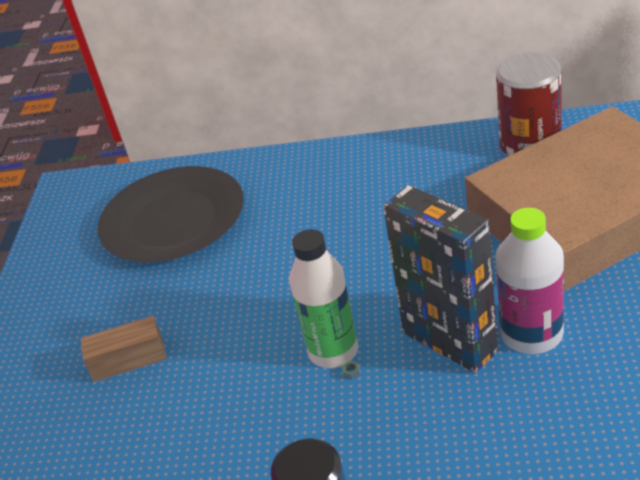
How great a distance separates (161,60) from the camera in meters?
1.587

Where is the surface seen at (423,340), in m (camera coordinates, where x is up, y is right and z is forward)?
(-0.100, 0.103, 0.946)

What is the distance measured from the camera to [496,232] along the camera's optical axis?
1044mm

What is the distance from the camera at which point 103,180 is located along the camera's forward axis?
1.265 metres

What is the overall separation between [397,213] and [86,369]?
15.16 inches

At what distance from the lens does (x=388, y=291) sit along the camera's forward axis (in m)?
1.017

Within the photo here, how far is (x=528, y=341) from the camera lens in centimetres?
90.9

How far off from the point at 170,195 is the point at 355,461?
48.6cm

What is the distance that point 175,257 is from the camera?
109.5 cm

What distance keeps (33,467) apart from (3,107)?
2.113 m

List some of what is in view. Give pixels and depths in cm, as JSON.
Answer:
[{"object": "plate", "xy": [170, 214], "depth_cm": 117.7}]

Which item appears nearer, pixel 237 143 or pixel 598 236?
pixel 598 236

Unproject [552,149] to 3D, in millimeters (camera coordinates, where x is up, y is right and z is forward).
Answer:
(101, 260, 1068)

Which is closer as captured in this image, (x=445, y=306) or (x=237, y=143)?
(x=445, y=306)

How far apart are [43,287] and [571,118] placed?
0.677m

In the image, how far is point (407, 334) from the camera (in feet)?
3.156

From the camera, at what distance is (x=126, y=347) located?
97.1 centimetres
